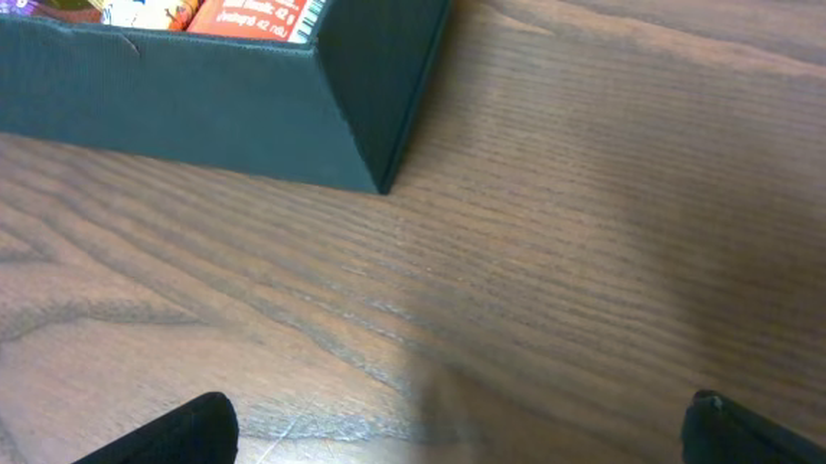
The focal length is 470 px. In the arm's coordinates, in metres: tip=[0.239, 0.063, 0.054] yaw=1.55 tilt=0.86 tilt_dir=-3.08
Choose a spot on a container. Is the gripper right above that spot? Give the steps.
Container: pixel (284, 100)
Where the gripper would land: (472, 445)
Offset right in the image ≈ -0.054 m
Offset up in the image ≈ 0.099 m
Image right, in the arm's axes = (cos(yaw), sin(yaw)) = (cos(1.55), sin(1.55)) = (0.021, 1.000)
Image up, in the arm's axes = (-sin(yaw), cos(yaw)) = (-1.000, 0.021)
Move = offset right × image right + offset up × image up = -0.054 × (0.021, 1.000) + 0.099 × (-1.000, 0.021) = (-0.100, -0.052) m
Goal = tip + move = (0.239, 0.063) + (-0.100, -0.052) = (0.139, 0.011) m
Length of the move = √((-0.100)² + (-0.052)²) = 0.113 m
Lined up (within 0.02 m)? 0.113 ≥ 0.02, so no
